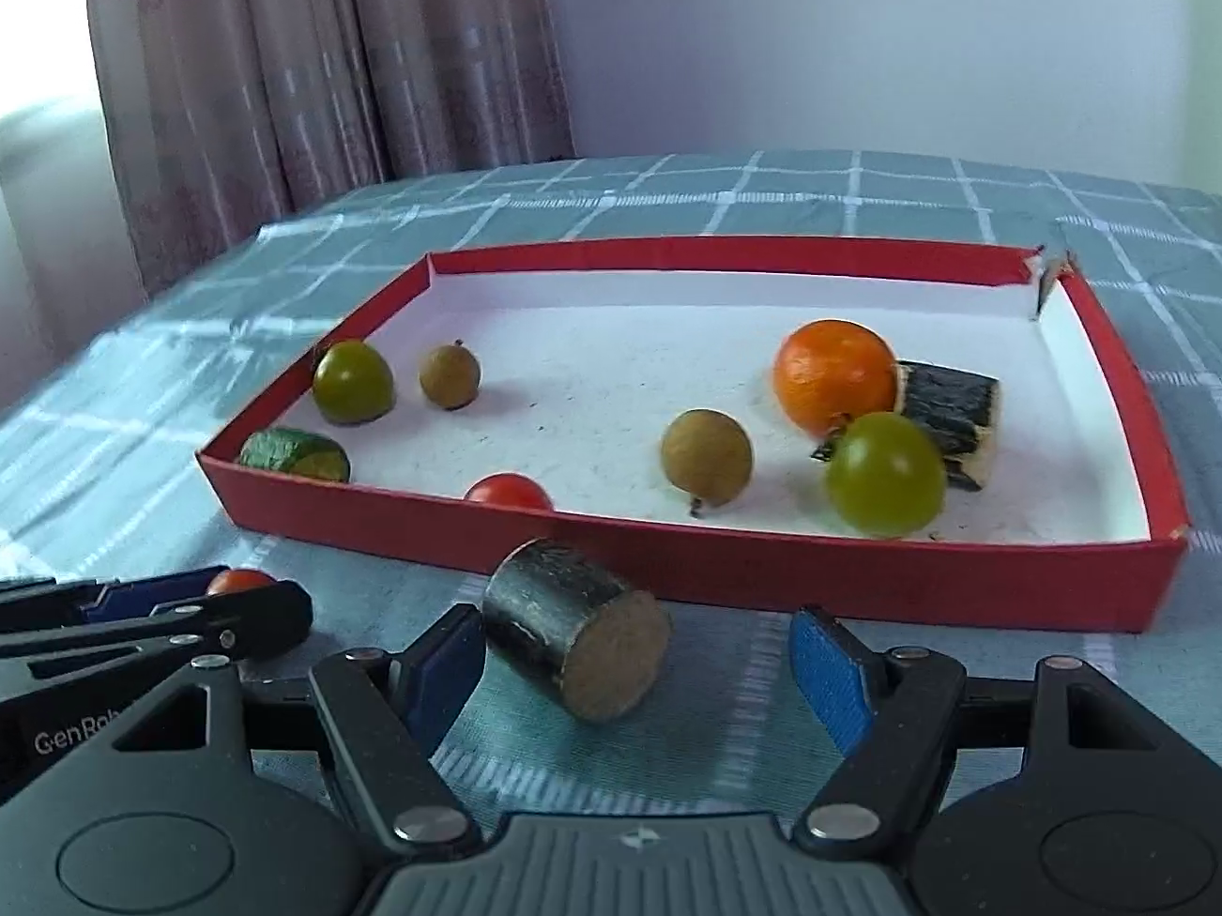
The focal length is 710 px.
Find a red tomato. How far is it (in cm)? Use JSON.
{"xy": [502, 482], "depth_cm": 20.3}
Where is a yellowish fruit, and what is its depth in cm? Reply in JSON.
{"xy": [450, 373], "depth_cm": 27.6}
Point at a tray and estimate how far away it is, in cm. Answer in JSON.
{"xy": [596, 339], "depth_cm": 31.9}
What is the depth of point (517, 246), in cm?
35.0
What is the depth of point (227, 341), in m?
0.403
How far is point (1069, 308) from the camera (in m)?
0.256
